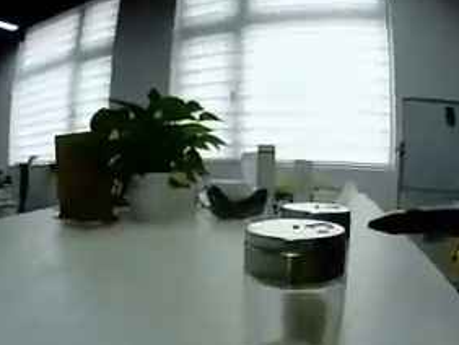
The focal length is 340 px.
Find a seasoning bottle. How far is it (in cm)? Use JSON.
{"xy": [295, 257], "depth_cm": 16.4}
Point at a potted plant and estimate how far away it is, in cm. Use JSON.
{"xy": [150, 144], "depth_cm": 87.5}
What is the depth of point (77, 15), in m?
2.879
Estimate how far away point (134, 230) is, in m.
0.791
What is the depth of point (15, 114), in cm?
326.3
